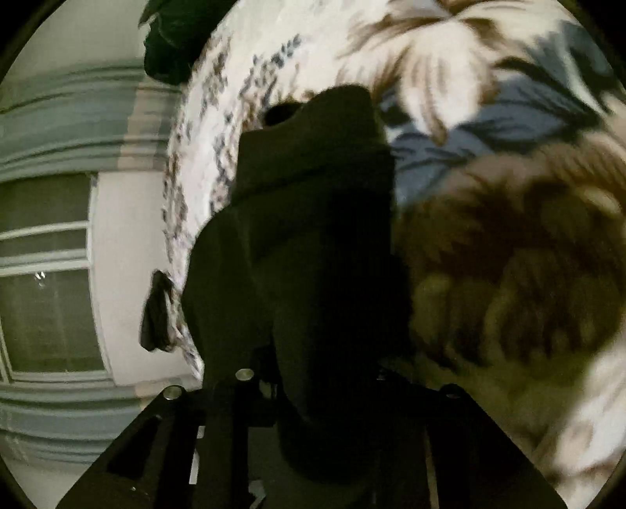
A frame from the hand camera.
Prompt: Give the depth of the spot at pixel (114, 226) relative to the camera. Answer in inches. Roughly is fine.
Response: 44

Prompt: how far is the spot at pixel (145, 264) from the spot at pixel (131, 120) in real life
Answer in inches. Roughly is fine.
Response: 40

Prompt: Estimate the camera's range to the spot at pixel (130, 145). Answer in inches. Roughly is fine.
Response: 42

Prompt: What distance separates the spot at pixel (155, 138) from the camera in inches? Roughly is fine.
Response: 46

